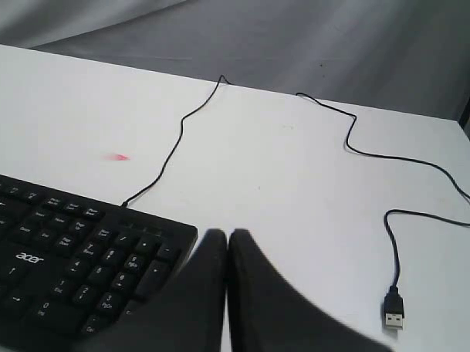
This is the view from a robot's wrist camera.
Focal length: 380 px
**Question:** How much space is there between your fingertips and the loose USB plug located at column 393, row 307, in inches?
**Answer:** 9.9 in

